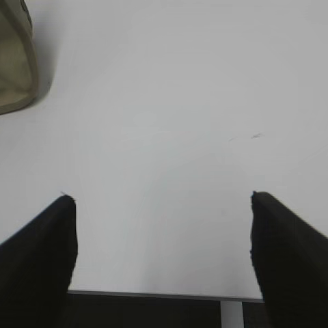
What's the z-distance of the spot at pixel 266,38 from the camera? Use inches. roughly 21 inches
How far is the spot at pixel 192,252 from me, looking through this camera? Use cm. roughly 36 centimetres
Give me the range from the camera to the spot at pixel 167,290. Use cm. roughly 34 centimetres
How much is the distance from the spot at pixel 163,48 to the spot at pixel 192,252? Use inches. roughly 13 inches
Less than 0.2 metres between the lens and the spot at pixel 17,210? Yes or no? no
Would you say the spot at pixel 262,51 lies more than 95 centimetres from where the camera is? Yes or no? no
